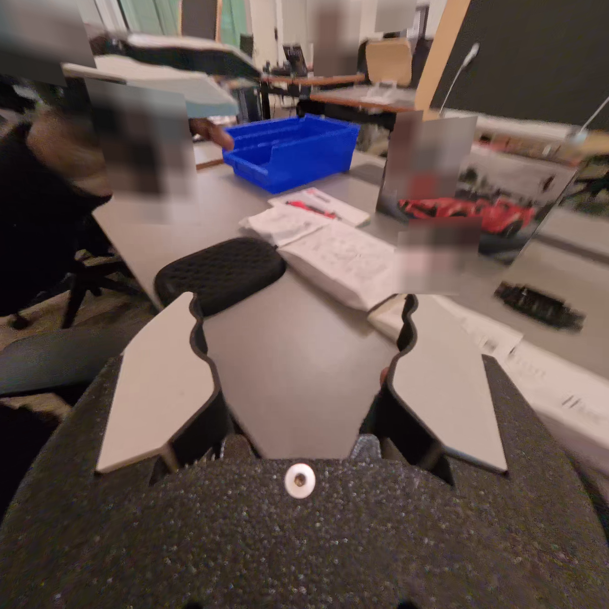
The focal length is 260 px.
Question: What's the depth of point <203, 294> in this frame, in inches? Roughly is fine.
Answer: It's about 13 in away.

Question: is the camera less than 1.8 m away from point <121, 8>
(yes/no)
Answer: no

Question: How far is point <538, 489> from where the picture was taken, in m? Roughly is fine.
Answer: Depth: 0.05 m.

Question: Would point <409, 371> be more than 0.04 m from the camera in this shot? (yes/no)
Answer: yes

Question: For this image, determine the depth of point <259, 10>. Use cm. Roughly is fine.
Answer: I'd estimate 466 cm.

